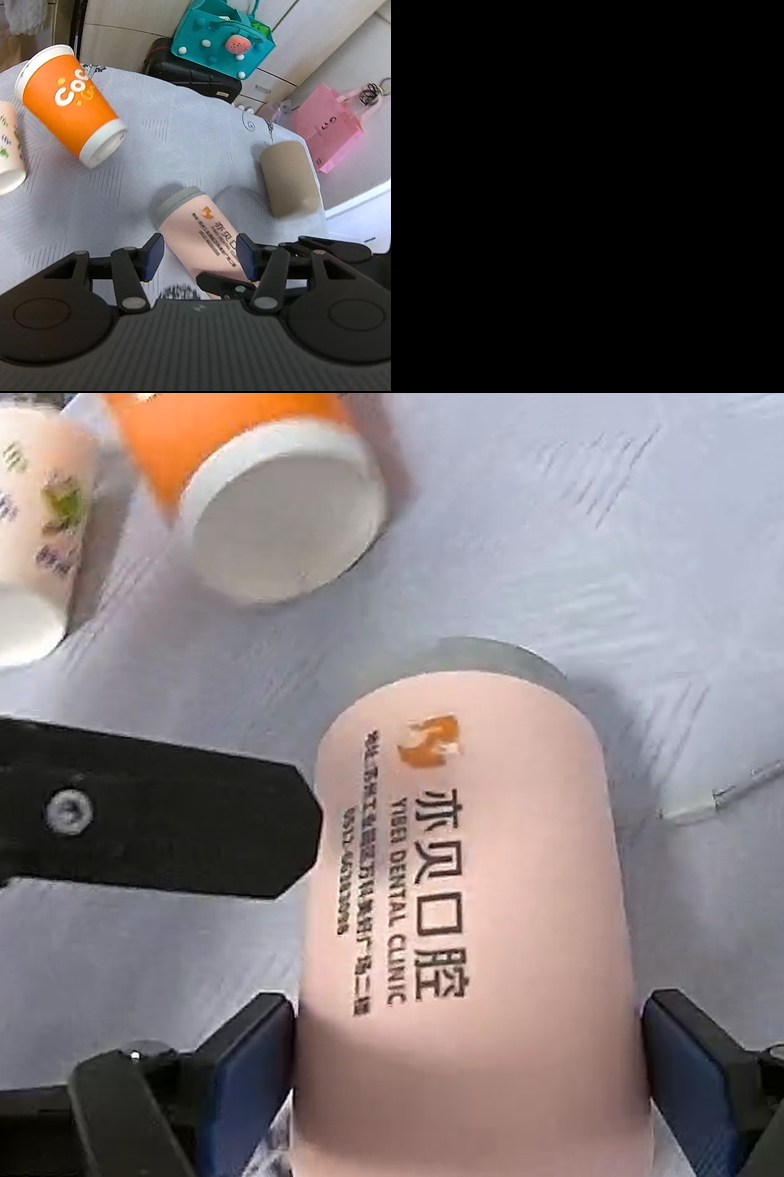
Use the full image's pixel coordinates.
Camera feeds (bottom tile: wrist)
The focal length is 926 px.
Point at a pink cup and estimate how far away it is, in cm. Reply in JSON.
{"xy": [466, 940], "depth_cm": 12.8}
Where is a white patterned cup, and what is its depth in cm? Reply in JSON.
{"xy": [7, 543], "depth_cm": 27.8}
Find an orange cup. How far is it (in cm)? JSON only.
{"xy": [242, 418], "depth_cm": 24.3}
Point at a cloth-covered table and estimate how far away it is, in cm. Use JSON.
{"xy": [725, 468], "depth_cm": 26.3}
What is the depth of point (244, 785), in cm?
10.9
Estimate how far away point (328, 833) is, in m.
0.142
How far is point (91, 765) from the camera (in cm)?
9.0
